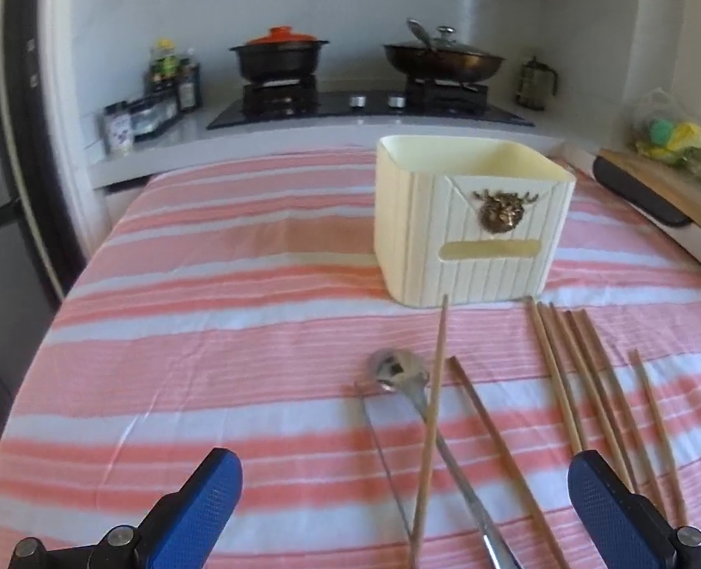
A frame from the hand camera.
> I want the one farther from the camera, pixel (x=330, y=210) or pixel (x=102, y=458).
pixel (x=330, y=210)
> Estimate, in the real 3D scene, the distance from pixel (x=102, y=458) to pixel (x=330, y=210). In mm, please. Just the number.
388
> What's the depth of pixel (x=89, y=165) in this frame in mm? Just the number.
659
